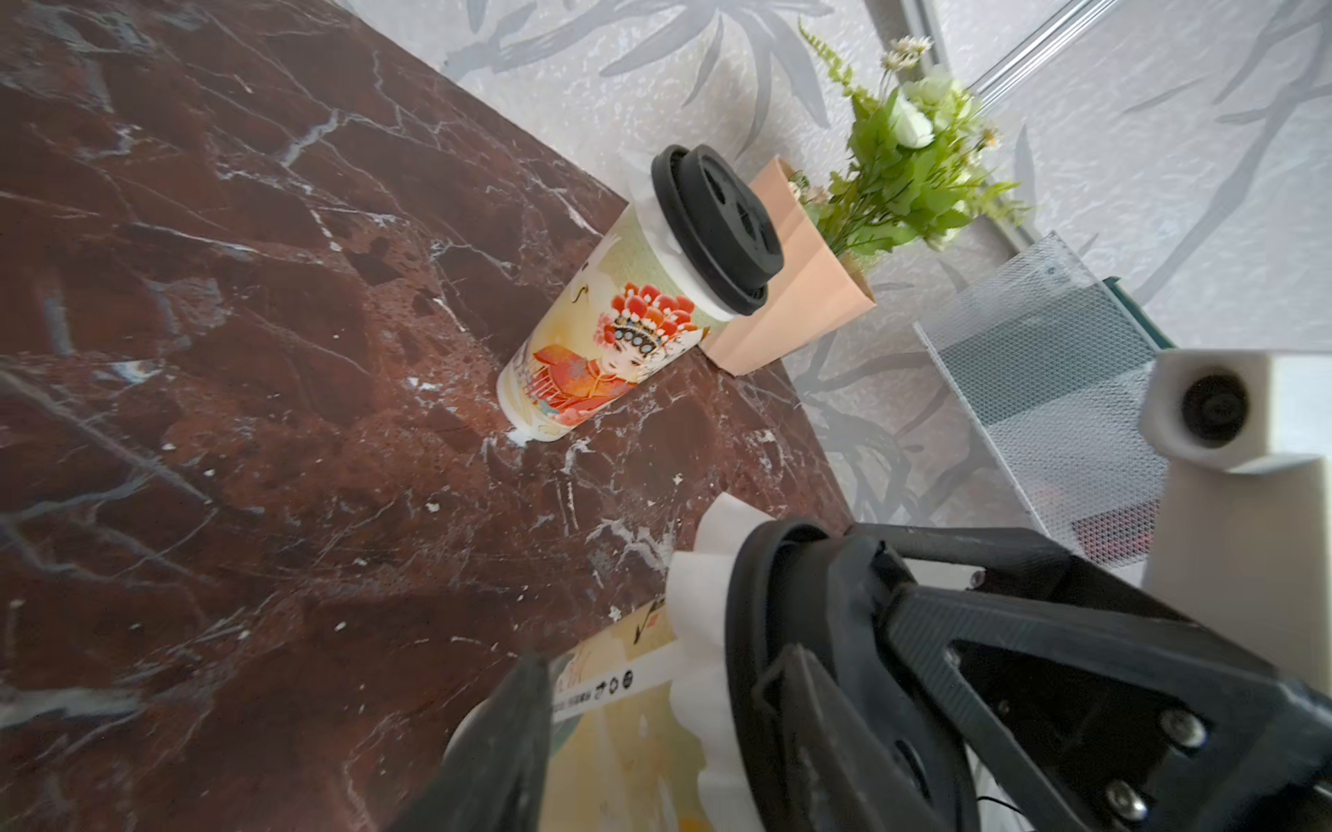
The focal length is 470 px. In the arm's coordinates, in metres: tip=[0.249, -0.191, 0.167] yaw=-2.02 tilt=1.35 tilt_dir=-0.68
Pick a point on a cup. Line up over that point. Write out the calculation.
Cup: pixel (682, 267)
Going straight down, the gripper lands at: (359, 788)
Error right in the image ≈ 0.011 m
Error up in the image ≈ 0.170 m
Image right, in the arm's axes = (cos(yaw), sin(yaw)) = (cos(-2.02), sin(-2.02)) = (-0.434, -0.901)
Image up, in the arm's axes = (-sin(yaw), cos(yaw)) = (0.901, -0.434)
Move = error right * image right + error up * image up = 0.011 * (-0.434, -0.901) + 0.170 * (0.901, -0.434) = (0.148, -0.084) m
New position = tip + move = (0.249, -0.191) + (0.148, -0.084) = (0.397, -0.275) m
Distance to move = sqrt(0.148^2 + (-0.084)^2) = 0.170 m
Lined up before the move (within 0.02 m)? 0.170 >= 0.02, so no
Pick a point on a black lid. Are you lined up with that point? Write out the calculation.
Black lid: pixel (714, 212)
Going straight down, the gripper lands at: (359, 788)
Error right in the image ≈ 0.007 m
Error up in the image ≈ 0.177 m
Image right, in the arm's axes = (cos(yaw), sin(yaw)) = (cos(-2.02), sin(-2.02)) = (-0.434, -0.901)
Image up, in the arm's axes = (-sin(yaw), cos(yaw)) = (0.901, -0.434)
Move = error right * image right + error up * image up = 0.007 * (-0.434, -0.901) + 0.177 * (0.901, -0.434) = (0.156, -0.083) m
New position = tip + move = (0.249, -0.191) + (0.156, -0.083) = (0.405, -0.274) m
Distance to move = sqrt(0.156^2 + (-0.083)^2) = 0.177 m
Lined up (within 0.02 m)? 0.177 >= 0.02, so no
